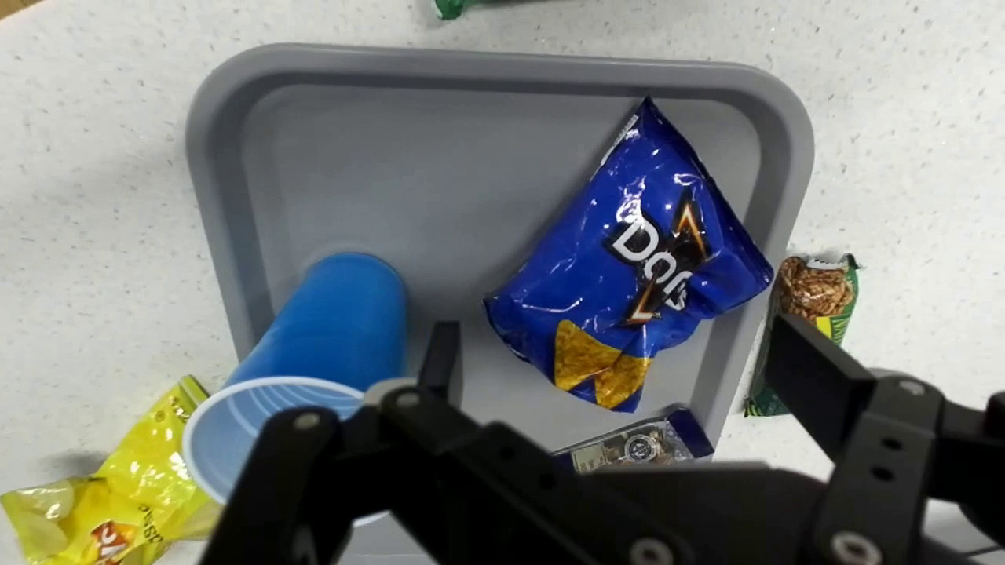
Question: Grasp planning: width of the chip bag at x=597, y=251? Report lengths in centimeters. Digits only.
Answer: 13.0

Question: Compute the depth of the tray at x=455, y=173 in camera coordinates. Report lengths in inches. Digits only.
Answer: 11.7

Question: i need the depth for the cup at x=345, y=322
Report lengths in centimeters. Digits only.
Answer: 25.2

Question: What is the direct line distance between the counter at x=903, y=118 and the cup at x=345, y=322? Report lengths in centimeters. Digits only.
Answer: 29.4

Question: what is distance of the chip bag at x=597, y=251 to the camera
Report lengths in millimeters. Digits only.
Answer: 276

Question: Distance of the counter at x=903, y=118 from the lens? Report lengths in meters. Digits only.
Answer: 0.293

